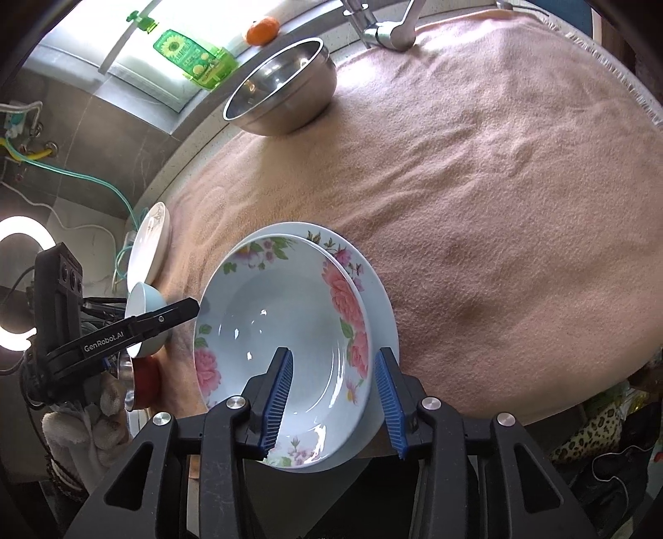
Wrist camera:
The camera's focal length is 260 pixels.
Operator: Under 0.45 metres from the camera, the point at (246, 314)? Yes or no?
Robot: Yes.
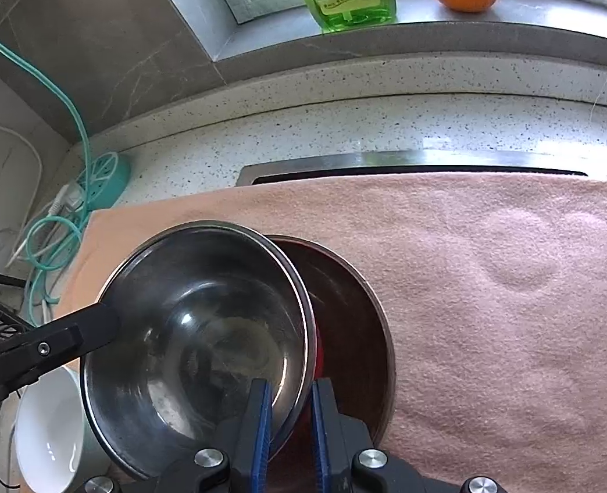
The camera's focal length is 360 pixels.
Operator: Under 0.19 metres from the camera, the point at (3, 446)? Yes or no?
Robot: No.
